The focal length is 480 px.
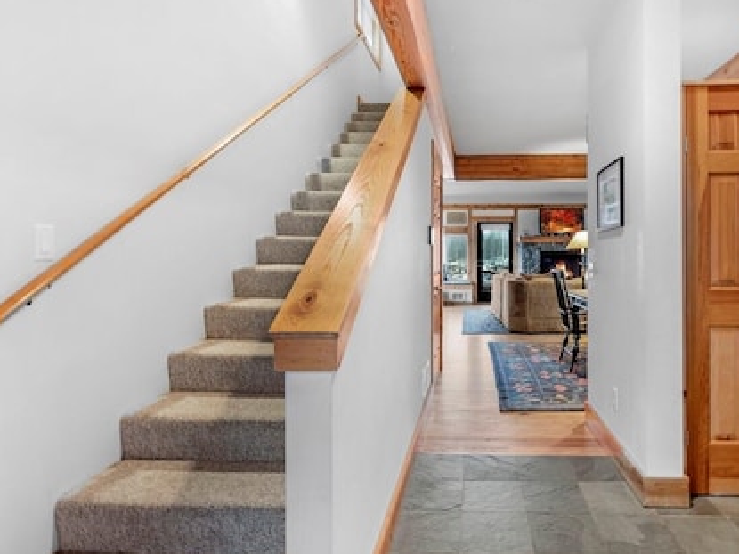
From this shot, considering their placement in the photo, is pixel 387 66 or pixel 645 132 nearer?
pixel 645 132

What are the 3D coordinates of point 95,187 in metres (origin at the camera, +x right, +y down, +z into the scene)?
(-1.02, -0.35, 2.00)

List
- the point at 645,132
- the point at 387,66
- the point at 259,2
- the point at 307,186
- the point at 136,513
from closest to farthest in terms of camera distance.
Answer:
1. the point at 136,513
2. the point at 645,132
3. the point at 259,2
4. the point at 307,186
5. the point at 387,66

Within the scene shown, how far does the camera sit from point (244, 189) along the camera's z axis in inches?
122

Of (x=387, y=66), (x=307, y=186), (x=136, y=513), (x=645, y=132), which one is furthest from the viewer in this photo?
(x=387, y=66)

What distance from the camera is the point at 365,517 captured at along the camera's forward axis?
1.62 meters

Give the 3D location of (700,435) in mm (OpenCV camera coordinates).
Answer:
(1680, 802, 2234)

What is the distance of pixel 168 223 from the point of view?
244 centimetres

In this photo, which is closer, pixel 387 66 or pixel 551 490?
pixel 551 490

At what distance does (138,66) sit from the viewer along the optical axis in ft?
7.24

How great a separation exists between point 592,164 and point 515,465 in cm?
204

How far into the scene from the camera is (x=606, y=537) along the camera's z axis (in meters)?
1.96

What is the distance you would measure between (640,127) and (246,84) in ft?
7.63

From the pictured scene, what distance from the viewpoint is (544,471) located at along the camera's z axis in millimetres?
2589

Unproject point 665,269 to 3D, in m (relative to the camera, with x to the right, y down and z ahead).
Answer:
(1.42, -0.04, 2.11)

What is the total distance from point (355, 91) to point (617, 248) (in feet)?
12.0

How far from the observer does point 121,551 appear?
1.81m

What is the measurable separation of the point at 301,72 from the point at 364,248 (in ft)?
9.61

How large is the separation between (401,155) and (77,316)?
136 centimetres

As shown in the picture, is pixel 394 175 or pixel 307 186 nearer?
pixel 394 175

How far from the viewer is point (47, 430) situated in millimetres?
1824

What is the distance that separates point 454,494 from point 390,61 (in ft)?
19.5

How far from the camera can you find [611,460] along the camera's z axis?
2.64 m
